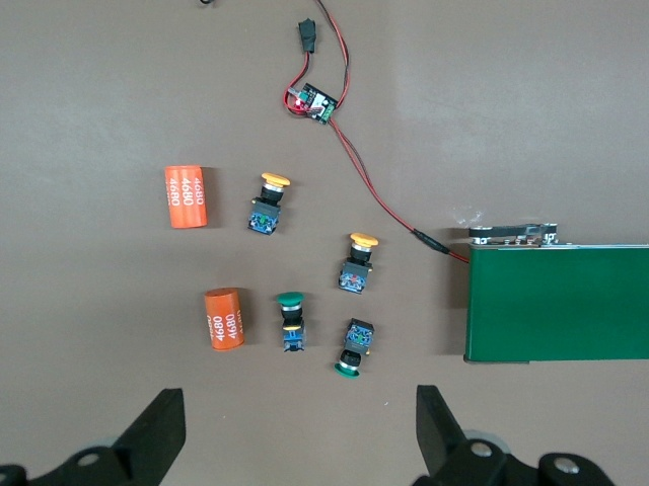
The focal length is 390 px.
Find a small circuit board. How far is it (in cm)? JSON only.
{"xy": [316, 102], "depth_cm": 51.5}
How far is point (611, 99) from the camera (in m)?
0.516
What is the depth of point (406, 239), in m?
0.554
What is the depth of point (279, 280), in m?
0.569
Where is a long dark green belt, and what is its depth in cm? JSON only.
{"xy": [559, 303], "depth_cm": 49.0}
